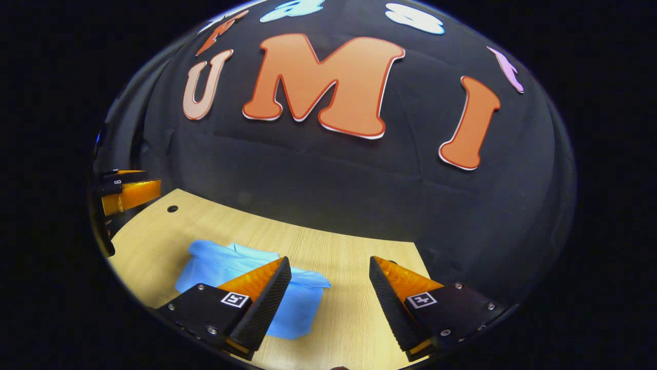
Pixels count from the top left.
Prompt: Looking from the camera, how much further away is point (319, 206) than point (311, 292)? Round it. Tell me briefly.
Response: Approximately 16 centimeters.

